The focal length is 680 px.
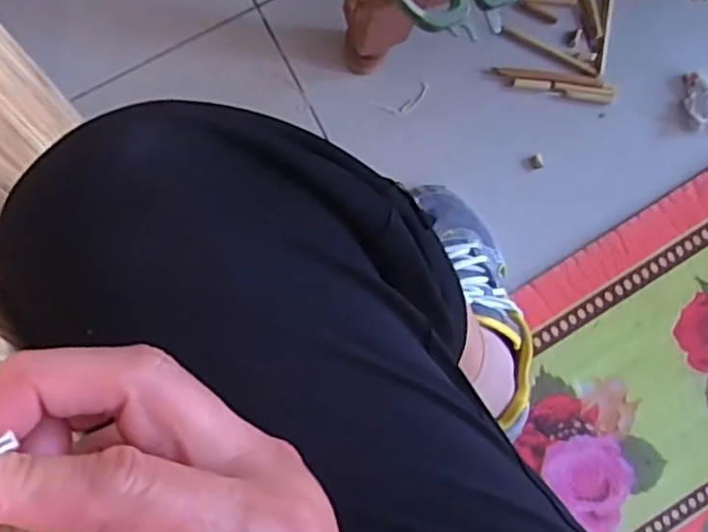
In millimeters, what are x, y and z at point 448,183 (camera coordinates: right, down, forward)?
(91, -79, 661)

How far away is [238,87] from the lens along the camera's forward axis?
646 millimetres

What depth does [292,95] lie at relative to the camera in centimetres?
65.0

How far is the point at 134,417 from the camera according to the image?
0.168 m

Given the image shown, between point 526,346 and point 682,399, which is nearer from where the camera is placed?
point 526,346

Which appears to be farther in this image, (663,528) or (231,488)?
(663,528)

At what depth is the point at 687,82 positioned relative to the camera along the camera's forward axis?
66.6cm

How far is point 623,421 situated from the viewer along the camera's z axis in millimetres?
653

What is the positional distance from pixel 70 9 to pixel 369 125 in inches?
11.29

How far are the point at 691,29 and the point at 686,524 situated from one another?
482mm

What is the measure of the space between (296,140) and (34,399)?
0.138 meters

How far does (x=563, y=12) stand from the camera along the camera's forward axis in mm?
663

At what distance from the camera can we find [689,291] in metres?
0.656

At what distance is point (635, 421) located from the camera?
0.654m

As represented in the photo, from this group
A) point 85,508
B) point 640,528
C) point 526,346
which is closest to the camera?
point 85,508

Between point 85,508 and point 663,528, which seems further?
point 663,528

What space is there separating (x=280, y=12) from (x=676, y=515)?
0.616 metres

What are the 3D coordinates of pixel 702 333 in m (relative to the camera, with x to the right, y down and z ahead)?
(0.336, 0.065, 0.650)

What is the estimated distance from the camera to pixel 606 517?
0.649 m

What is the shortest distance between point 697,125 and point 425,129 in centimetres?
26.6

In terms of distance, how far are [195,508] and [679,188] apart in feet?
2.063

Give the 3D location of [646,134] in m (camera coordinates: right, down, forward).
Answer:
(0.284, -0.128, 0.666)

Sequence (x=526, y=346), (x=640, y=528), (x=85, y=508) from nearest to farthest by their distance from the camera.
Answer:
(x=85, y=508) < (x=526, y=346) < (x=640, y=528)
